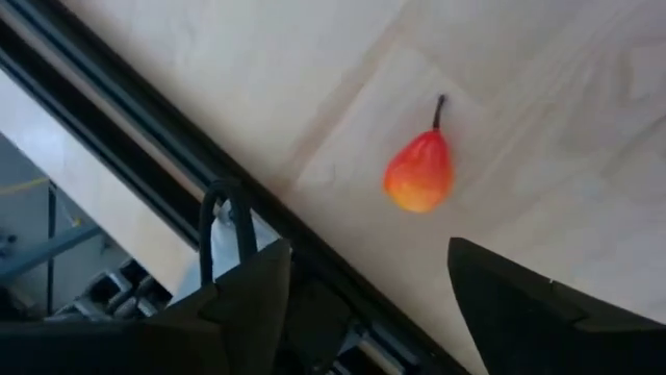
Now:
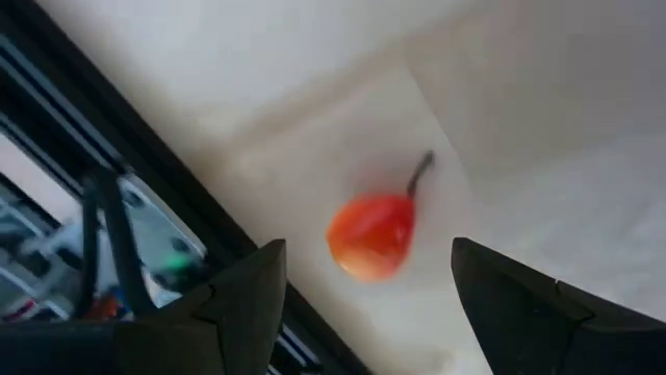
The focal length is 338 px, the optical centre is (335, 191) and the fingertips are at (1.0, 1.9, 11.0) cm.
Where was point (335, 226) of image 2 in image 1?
[387, 173]
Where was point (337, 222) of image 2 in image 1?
[387, 171]
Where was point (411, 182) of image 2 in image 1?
[435, 119]
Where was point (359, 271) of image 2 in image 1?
[415, 199]
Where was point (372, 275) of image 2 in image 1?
[427, 200]
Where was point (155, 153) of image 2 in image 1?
[244, 181]
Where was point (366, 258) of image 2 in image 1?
[418, 187]
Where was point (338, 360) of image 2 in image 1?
[435, 360]
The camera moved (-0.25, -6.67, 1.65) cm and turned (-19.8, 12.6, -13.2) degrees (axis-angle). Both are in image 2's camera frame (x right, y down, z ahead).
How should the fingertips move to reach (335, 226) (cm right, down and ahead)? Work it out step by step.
Same point in image 1: (387, 173)
Lens distortion: small
Corrected for the turn = (387, 173) rotated by (19.8, -12.6, 13.2) degrees = (330, 55)
Disparity in y = 55 - 226 = -171 px
Pixels from centre = 55 - 191 = -136 px
Depth = (focal length · move down - pixels from centre · move ahead) / disparity = (338 · (-6.67) - (-136) · 1.65) / (-171) = (-2254.46 - (-224.4)) / (-171) = -2030.06 / (-171) = 11.9 cm
Right of the camera = (x - centre x) · depth / focal length = (335 - 335) · 11.9 / 338 = 0.0 cm
Down from the camera = (y - centre y) · depth / focal length = (226 - 191) · 11.9 / 338 = 1.2 cm
From the fingertips = (right, down, depth) - fingertips = (0.0, 1.2, 11.9) - (1.0, 1.9, 11.0) = (-1.0, -0.7, 0.9) cm
Between the fingers? maybe
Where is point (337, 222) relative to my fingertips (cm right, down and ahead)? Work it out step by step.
Same point in image 1: (387, 171)
Lens distortion: small
Corrected for the turn = (387, 171) rotated by (19.8, -12.6, 13.2) degrees = (331, 53)
Disparity in y = 53 - 222 = -169 px
Pixels from centre = 53 - 191 = -138 px
Depth = (focal length · move down - pixels from centre · move ahead) / disparity = (338 · (-6.67) - (-138) · 1.65) / (-169) = (-2254.46 - (-227.7)) / (-169) = -2026.76 / (-169) = 12.0 cm
Right of the camera = (x - centre x) · depth / focal length = (337 - 335) · 12.0 / 338 = 0.1 cm
Down from the camera = (y - centre y) · depth / focal length = (222 - 191) · 12.0 / 338 = 1.1 cm
From the fingertips = (right, down, depth) - fingertips = (0.1, 1.1, 12.0) - (1.0, 1.9, 11.0) = (-0.9, -0.8, 1.0) cm
Between the fingers? maybe
